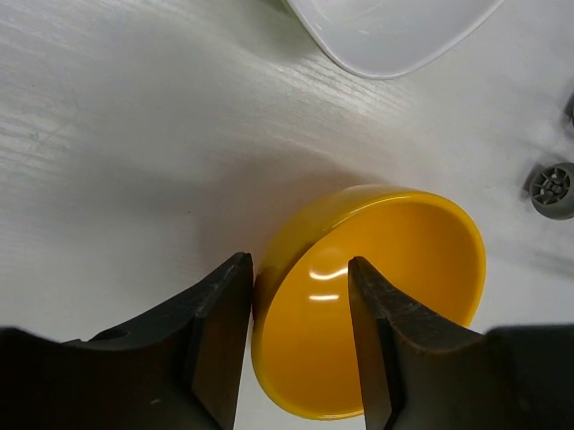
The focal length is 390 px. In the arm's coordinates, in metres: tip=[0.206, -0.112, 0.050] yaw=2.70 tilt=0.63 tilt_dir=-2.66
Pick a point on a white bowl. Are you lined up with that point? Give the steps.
White bowl: at (381, 27)
Where the gripper would land if lowered straight down: (268, 222)
Offset right in the picture ≈ 0.043 m
Offset up in the picture ≈ 0.084 m
Picture right, in the arm's axes = (cos(yaw), sin(yaw)) = (cos(2.70), sin(2.70)) = (-0.904, 0.427)
Picture up, in the arm's axes = (-sin(yaw), cos(yaw)) = (-0.427, -0.904)
Move = offset right × picture right + offset up × picture up = 0.043 × (-0.904, 0.427) + 0.084 × (-0.427, -0.904) = (-0.075, -0.058) m
Target = tip + move = (0.206, -0.112) + (-0.075, -0.058) = (0.131, -0.170) m
Distance to move = √((-0.075)² + (-0.058)²) = 0.095 m
Lined up (within 0.02 m)? 0.095 ≥ 0.02, so no
